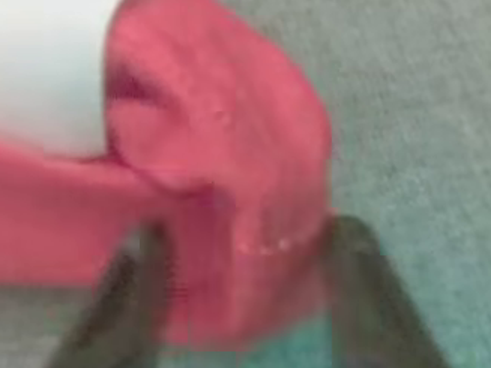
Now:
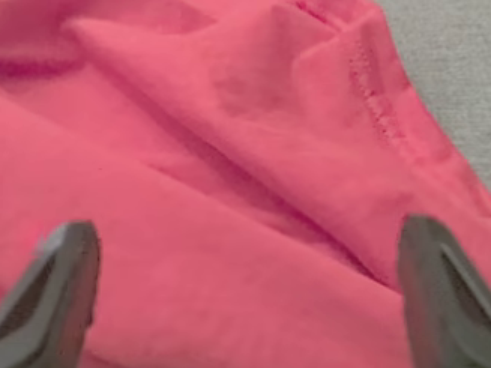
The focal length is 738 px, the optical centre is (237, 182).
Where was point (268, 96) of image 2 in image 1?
moved
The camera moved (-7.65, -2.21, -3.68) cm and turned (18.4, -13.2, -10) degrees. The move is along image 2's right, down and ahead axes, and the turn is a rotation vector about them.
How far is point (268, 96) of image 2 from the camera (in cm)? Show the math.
Match in image 1: it moved, so can't triangulate
Depth by eye ≈ 23.7 cm
